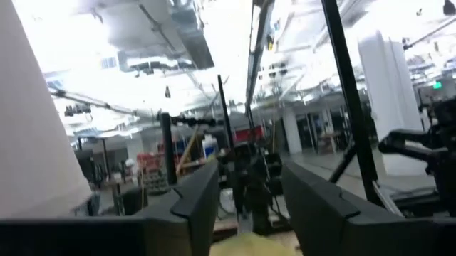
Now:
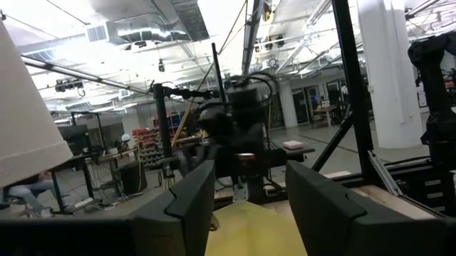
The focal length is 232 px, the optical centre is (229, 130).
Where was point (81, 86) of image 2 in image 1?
[89, 111]
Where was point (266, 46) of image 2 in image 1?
[270, 74]
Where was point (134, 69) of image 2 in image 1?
[141, 95]
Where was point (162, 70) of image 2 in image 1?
[168, 96]
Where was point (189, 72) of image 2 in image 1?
[194, 99]
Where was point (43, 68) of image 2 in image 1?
[54, 95]
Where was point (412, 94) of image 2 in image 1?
[415, 120]
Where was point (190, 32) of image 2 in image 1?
[196, 61]
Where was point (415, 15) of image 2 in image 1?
[413, 45]
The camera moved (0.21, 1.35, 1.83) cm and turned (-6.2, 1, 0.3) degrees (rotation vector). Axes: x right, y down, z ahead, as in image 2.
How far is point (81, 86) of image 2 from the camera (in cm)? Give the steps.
Match in image 1: (89, 111)
Lens distortion: small
Without the rotation = (89, 111) rotated by (6.2, -1, -0.3) degrees = (81, 86)
Shift in x = 81 - 81 = 0 px, too small to triangulate
Depth by eye ≈ 464.0 cm
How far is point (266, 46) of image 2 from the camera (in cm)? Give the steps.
Match in image 1: (270, 74)
Lens distortion: small
Without the rotation = (270, 74) rotated by (6.2, -1, -0.3) degrees = (267, 47)
Shift in x = 267 - 266 = 1 px, too small to triangulate
Depth by eye ≈ 509.3 cm
